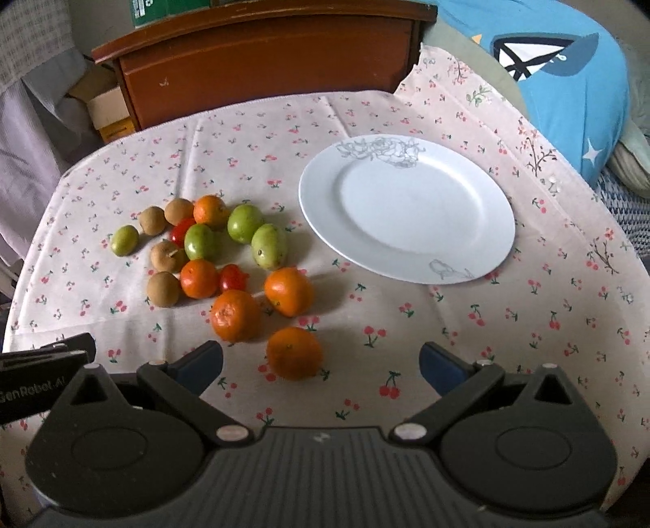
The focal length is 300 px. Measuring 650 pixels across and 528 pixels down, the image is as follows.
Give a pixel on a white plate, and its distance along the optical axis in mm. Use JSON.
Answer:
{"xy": [406, 207], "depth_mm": 269}

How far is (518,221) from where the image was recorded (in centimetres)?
26.4

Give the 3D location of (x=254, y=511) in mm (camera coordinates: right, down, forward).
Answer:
(-10, 37, 35)

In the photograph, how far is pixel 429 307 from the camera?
8.33 inches

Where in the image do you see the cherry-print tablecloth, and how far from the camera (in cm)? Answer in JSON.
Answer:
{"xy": [406, 325], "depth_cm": 20.2}

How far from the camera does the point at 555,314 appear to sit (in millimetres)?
201

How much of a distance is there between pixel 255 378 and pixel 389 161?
10.07 inches

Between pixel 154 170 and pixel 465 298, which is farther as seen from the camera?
pixel 154 170

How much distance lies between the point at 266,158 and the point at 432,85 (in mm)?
267

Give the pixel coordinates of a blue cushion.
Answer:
(569, 81)

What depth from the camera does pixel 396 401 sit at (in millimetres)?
172

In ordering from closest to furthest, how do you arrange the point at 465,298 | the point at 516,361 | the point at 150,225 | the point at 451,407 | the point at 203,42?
the point at 451,407 < the point at 516,361 < the point at 465,298 < the point at 150,225 < the point at 203,42

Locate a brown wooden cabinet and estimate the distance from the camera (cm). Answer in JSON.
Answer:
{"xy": [264, 65], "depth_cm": 36.0}

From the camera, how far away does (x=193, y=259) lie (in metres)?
0.214

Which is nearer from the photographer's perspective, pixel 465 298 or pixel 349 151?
pixel 465 298

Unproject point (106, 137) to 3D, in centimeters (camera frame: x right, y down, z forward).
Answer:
(-46.2, -29.2, 48.2)

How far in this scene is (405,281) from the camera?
0.223 meters

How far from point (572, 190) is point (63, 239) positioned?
0.548 meters

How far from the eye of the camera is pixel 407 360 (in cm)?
18.8

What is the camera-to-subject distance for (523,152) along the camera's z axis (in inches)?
9.81
